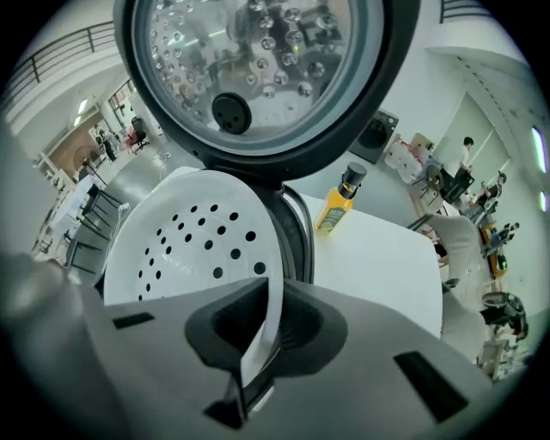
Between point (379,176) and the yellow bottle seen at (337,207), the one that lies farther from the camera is point (379,176).
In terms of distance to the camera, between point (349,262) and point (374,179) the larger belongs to point (374,179).
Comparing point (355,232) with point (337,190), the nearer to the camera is point (337,190).
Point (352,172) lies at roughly 8 inches from the camera.
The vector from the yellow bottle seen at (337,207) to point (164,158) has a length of 118 inches.
